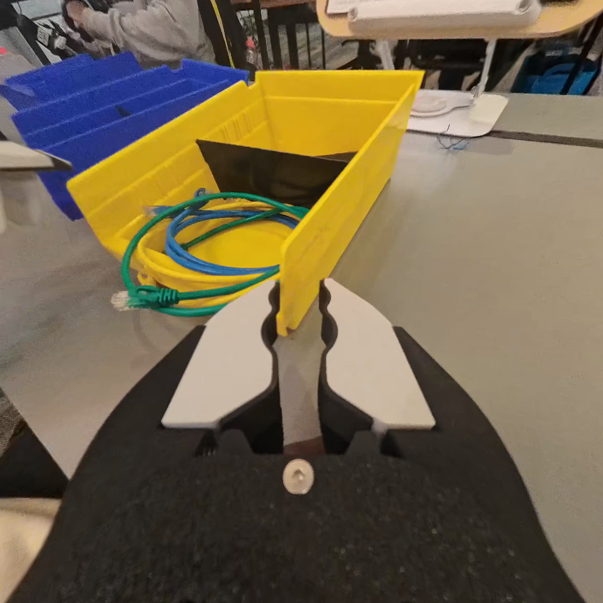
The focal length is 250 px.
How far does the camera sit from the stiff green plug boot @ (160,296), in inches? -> It's roughly 6.5 inches from the lens.
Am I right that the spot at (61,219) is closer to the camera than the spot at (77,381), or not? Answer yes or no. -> no
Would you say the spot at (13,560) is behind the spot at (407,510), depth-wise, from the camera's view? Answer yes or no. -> yes
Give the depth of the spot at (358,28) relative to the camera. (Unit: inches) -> About 13.4 inches.
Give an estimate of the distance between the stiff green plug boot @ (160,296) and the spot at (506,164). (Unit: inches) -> Somewhere around 16.8 inches.
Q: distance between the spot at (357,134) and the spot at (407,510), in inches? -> Looks like 14.8 inches.
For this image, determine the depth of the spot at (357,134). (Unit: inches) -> Maybe 12.6 inches.
